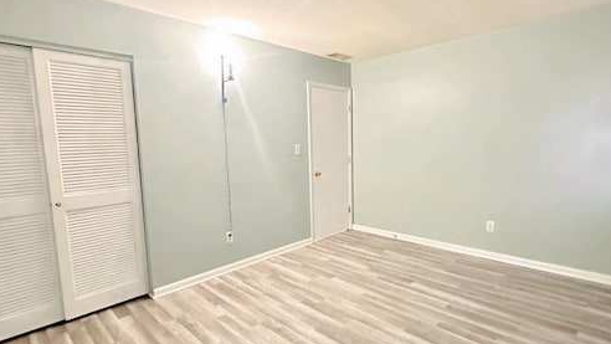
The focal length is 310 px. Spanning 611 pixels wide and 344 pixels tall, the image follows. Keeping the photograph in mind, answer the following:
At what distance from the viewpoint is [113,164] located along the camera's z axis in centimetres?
256

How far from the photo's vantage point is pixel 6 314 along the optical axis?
2.18 meters

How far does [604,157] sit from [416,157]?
173cm

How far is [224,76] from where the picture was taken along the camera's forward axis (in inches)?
123

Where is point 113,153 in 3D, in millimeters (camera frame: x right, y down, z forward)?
(-1541, -148, 2556)

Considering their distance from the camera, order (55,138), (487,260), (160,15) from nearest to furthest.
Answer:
(55,138) < (160,15) < (487,260)

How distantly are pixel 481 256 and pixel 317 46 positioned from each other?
119 inches

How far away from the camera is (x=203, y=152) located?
301 cm

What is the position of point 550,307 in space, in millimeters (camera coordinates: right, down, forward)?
(1931, 1066, 2411)

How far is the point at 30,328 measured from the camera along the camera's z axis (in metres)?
2.28

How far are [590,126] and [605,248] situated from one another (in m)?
1.10

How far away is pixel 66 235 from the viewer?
237 centimetres

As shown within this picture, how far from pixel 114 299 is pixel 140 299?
20 cm

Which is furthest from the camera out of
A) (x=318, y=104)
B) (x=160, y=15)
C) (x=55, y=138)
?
(x=318, y=104)

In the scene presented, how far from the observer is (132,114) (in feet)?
8.64

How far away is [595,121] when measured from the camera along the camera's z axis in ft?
8.90

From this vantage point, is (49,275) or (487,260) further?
(487,260)

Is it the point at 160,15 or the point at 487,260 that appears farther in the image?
the point at 487,260

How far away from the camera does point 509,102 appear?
317cm

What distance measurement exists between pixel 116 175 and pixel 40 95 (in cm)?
73

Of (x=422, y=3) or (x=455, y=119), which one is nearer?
(x=422, y=3)

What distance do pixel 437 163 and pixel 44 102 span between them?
12.3ft

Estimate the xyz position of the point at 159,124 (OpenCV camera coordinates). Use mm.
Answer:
(-1254, -405, 2733)
